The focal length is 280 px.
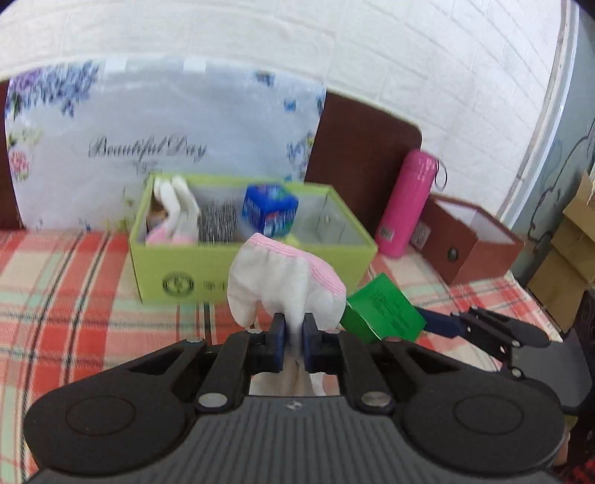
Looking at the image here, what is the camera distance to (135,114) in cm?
28.3

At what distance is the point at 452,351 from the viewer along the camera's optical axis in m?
0.34

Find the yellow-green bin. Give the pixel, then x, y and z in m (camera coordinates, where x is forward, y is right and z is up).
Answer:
(214,268), at (0.274, -0.081, -0.017)

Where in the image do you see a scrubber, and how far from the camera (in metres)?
(218, 225), 0.358 metres

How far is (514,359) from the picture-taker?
139mm

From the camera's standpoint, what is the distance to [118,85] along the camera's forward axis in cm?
25.0

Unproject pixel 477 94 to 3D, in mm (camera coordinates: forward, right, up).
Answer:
(426, 399, 340)

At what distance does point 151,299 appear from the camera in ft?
0.91

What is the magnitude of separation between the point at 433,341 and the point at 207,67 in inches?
19.13

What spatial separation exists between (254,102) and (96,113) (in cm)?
21.7

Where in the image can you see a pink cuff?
[285, 277]

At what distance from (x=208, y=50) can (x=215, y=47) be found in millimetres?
11

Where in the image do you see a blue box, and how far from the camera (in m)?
(270, 212), 0.335 m

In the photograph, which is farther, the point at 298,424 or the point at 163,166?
the point at 163,166

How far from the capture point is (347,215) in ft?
1.27

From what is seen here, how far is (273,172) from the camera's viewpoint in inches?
15.82

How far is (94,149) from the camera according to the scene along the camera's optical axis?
28.6 centimetres

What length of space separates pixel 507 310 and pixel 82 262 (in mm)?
776

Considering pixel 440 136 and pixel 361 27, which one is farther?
pixel 440 136

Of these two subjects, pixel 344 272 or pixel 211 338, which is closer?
pixel 211 338

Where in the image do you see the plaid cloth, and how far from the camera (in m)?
[74,298], 0.247 m

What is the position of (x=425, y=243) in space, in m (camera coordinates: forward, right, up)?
(0.513, 0.267, 0.017)
